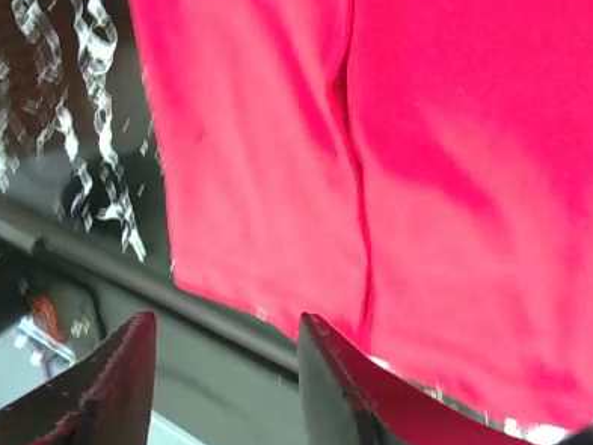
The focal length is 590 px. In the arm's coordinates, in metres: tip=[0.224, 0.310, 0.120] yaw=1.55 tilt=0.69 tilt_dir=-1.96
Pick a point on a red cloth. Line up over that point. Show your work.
Red cloth: pixel (423, 89)
Where the gripper would land: (409, 158)
Offset right in the image: about 0.000 m
Offset up in the image: about 0.026 m
Image right, in the arm's axes = (cos(yaw), sin(yaw)) = (cos(1.55), sin(1.55)) = (0.021, 1.000)
Image up, in the arm's axes = (-sin(yaw), cos(yaw)) = (-1.000, 0.021)
Move = offset right * image right + offset up * image up = 0.000 * (0.021, 1.000) + 0.026 * (-1.000, 0.021) = (-0.026, 0.001) m
New position = tip + move = (0.224, 0.310) + (-0.026, 0.001) = (0.198, 0.311) m
Length of the move = sqrt((-0.026)^2 + 0.001^2) = 0.026 m
Lined up before moving (within 0.02 m)? 0.026 >= 0.02, so no
